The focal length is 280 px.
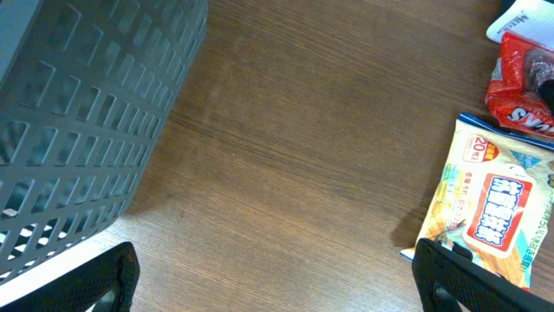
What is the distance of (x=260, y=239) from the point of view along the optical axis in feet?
1.253

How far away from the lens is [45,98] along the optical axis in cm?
16.3

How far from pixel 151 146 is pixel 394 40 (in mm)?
369

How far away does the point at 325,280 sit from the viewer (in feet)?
1.236

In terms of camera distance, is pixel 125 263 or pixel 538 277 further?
pixel 538 277

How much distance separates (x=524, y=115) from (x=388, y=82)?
17.7cm

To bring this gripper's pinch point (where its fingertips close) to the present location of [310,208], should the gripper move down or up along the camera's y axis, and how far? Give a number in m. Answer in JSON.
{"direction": "down", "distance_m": 0.037}

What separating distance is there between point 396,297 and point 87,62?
1.394ft

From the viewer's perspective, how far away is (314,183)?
1.269 ft

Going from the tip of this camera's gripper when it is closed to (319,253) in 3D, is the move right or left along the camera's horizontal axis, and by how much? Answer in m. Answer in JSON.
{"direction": "right", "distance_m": 0.059}

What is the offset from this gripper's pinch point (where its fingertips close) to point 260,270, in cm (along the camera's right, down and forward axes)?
(-2.1, 12.0, 28.4)

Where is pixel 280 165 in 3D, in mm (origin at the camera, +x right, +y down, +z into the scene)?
(5, 12, 389)

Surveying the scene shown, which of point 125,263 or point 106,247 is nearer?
point 125,263

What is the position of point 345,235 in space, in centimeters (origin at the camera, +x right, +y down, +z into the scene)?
(9.3, 10.7, 38.1)

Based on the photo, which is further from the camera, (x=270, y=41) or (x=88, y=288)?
(x=270, y=41)

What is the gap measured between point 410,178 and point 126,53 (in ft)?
1.191

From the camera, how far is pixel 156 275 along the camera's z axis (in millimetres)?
380

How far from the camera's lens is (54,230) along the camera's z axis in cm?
22.9

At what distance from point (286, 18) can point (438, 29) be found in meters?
0.219

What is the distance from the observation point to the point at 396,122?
0.392 metres

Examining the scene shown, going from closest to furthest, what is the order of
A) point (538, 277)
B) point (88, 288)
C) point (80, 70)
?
point (88, 288) → point (80, 70) → point (538, 277)

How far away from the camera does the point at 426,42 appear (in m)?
0.400

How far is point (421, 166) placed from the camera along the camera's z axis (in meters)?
0.387

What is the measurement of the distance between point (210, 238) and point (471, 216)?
34.5cm

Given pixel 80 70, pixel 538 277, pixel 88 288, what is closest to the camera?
pixel 88 288

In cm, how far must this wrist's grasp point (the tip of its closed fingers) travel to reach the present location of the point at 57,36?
16.5

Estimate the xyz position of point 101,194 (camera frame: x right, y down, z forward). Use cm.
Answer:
(-17.8, 3.8, 28.3)
